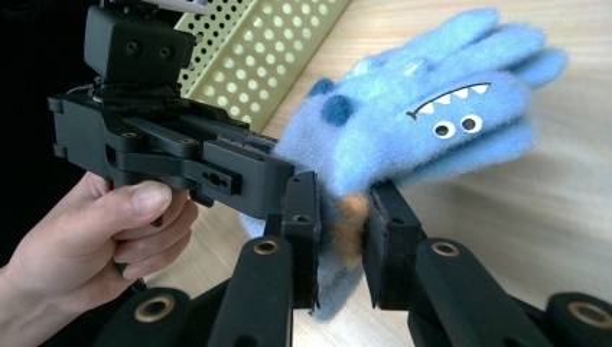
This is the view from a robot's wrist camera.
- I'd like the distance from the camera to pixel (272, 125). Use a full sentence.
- Pixel (272, 125) is at a depth of 316 mm.
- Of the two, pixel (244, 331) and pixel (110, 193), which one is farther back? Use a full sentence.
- As for pixel (244, 331) and pixel (110, 193), the farther away is pixel (110, 193).
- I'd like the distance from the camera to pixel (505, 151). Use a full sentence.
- From where the picture was taken, pixel (505, 151) is about 78 mm away.
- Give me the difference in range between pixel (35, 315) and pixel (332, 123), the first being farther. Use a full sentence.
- Pixel (35, 315) is farther from the camera than pixel (332, 123) by 91 mm.
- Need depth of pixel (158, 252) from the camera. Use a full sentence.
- Relative to the camera, pixel (158, 252) sits at a depth of 199 mm.
